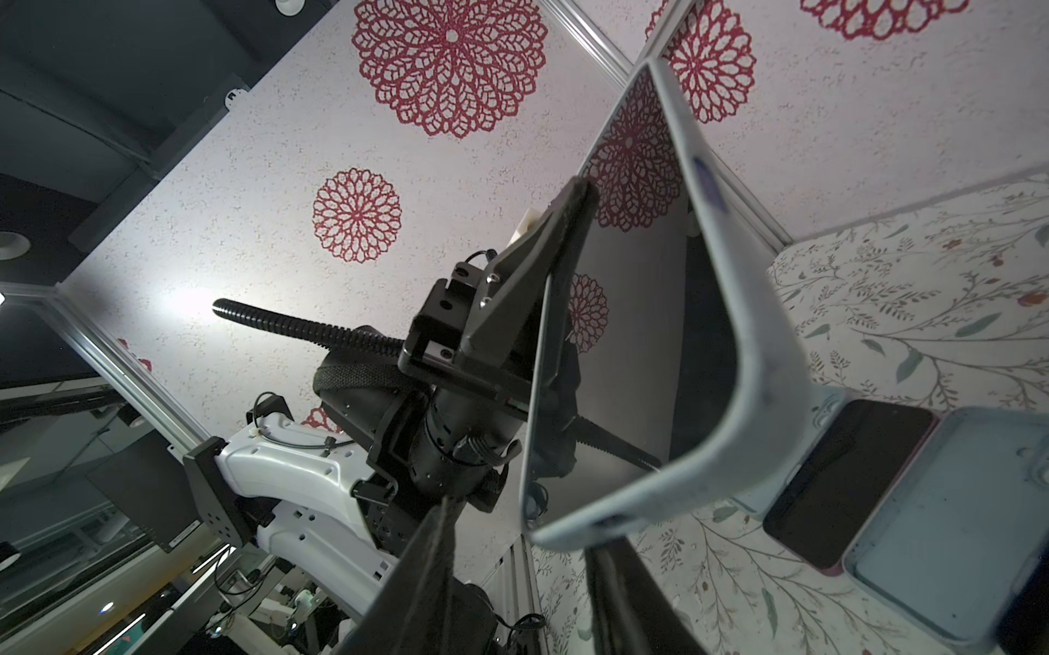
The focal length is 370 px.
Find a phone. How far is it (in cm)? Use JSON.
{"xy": [868, 444], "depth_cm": 30.7}
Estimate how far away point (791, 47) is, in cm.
49.9
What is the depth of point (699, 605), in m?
0.332
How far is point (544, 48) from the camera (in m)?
0.733
